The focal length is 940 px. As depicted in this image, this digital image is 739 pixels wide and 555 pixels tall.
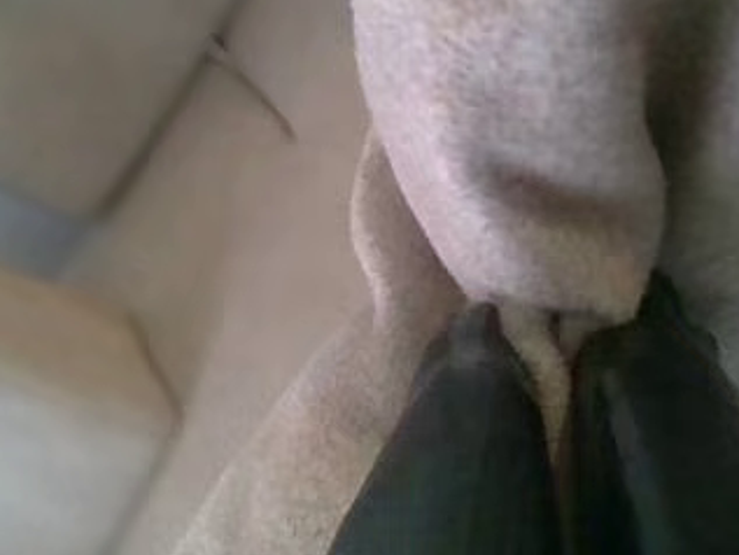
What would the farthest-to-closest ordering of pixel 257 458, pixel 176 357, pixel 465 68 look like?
pixel 176 357
pixel 257 458
pixel 465 68

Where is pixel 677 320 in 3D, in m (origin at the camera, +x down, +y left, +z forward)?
(0.004, -0.025, 0.074)

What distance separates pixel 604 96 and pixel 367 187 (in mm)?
31

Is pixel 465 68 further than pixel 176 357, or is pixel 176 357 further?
pixel 176 357

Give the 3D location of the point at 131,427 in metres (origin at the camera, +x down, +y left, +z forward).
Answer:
(0.142, 0.222, 0.908)

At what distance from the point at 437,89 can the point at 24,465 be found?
0.911 metres

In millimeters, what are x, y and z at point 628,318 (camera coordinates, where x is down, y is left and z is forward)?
(3, -21, 75)

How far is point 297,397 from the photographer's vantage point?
4.12 inches

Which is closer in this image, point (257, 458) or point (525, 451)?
point (525, 451)

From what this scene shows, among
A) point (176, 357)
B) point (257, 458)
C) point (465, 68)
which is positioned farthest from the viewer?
point (176, 357)

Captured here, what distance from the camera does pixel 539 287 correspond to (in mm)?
75

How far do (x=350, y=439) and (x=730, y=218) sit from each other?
45 mm

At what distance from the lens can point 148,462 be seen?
92.5 centimetres

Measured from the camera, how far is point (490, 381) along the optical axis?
0.231ft

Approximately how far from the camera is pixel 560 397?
74 mm

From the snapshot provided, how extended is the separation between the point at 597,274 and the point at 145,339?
3.050 ft

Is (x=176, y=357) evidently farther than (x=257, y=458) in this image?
Yes

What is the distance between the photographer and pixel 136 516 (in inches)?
37.53

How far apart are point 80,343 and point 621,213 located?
0.886 m

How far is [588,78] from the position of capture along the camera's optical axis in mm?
66

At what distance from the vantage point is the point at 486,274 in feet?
0.251

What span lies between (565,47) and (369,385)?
0.147 feet

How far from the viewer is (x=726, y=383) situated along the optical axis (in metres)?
0.070
